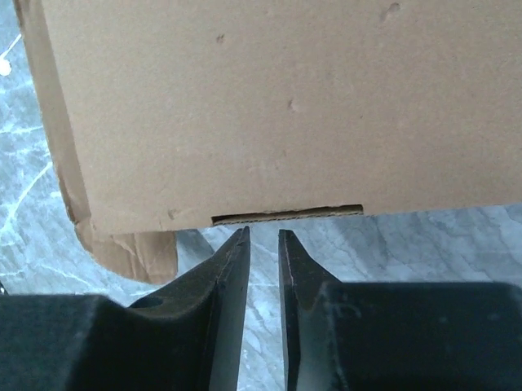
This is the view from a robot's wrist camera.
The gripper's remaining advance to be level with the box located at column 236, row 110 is 3 centimeters.
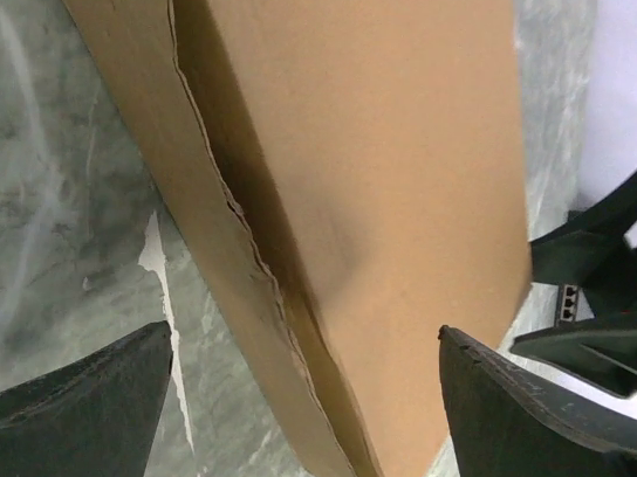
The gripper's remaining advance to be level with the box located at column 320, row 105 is 5 centimeters.
